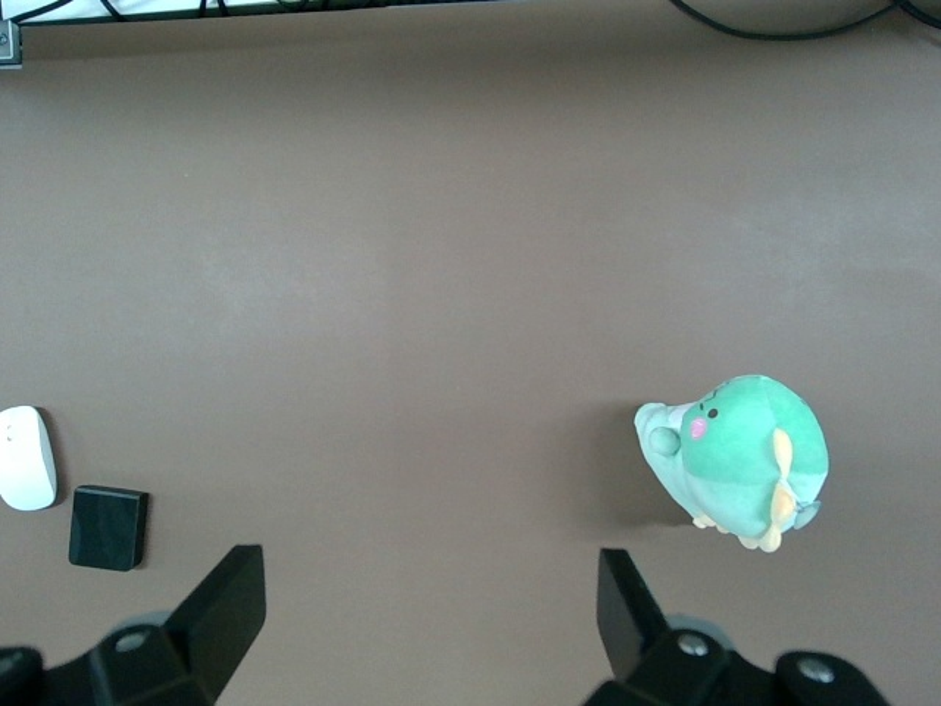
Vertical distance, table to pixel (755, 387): 158 millimeters
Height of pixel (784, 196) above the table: 0 millimeters
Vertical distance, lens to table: 596 millimeters
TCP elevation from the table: 434 millimeters
